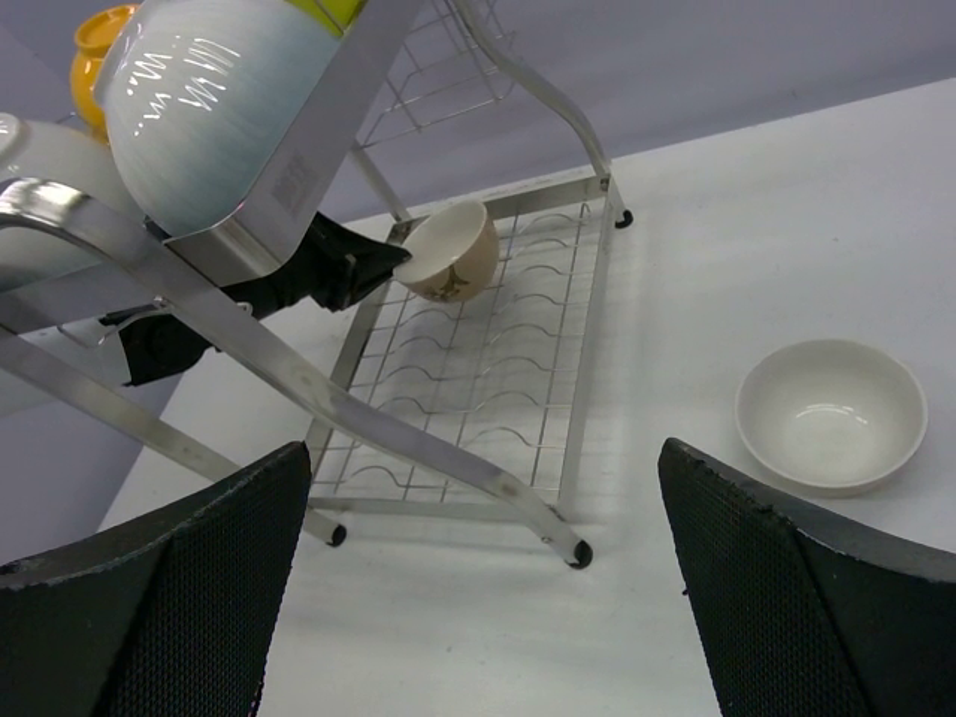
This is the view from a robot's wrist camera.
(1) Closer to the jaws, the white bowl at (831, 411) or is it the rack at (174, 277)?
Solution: the rack
